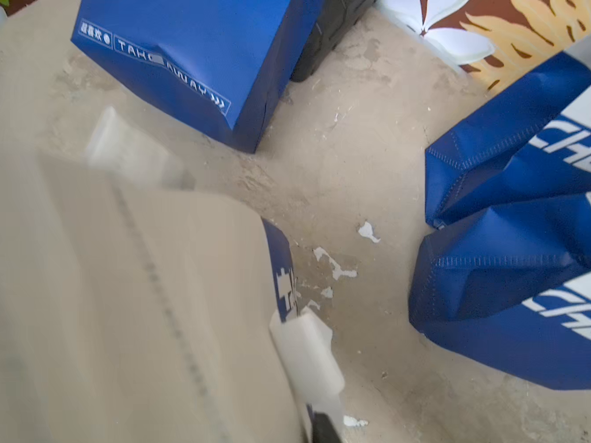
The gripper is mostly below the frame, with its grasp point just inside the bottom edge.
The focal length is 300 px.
Prompt: Looking down the gripper's axis, how far ahead of the tips is the bag at (x=205, y=59)?
1) 11 inches
2) 6 inches
Response: 1) 11 inches

Prompt: Left or right: where is the bag at (x=205, y=59) relative to the jaws?
1) left
2) right
Response: 1) left

